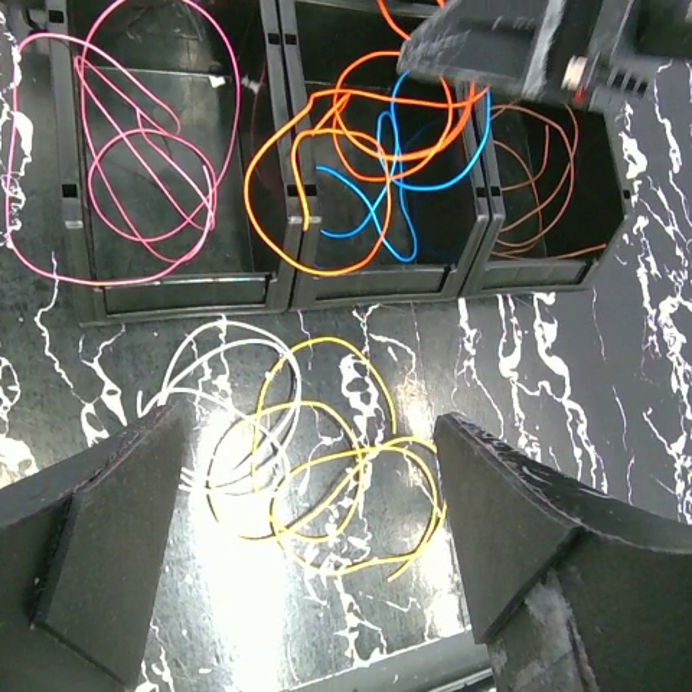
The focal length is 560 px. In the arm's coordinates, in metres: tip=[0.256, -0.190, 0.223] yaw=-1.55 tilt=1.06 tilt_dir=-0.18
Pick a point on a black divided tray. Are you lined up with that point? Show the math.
Black divided tray: pixel (163, 42)
Going straight down, the gripper lands at: (199, 433)
Error right in the picture ≈ -0.037 m
Error up in the picture ≈ 0.233 m
Picture right, in the arm's axes = (cos(yaw), sin(yaw)) = (cos(-1.55), sin(-1.55)) = (0.021, -1.000)
Picture up, in the arm's axes = (-sin(yaw), cos(yaw)) = (1.000, 0.021)
Move = error right × picture right + error up × picture up = -0.037 × (0.021, -1.000) + 0.233 × (1.000, 0.021) = (0.232, 0.042) m
Goal = tip + move = (0.256, -0.190) + (0.232, 0.042) = (0.488, -0.148) m
Length of the move = √(0.232² + 0.042²) = 0.236 m
Lined up (within 0.02 m)? 0.236 ≥ 0.02, so no
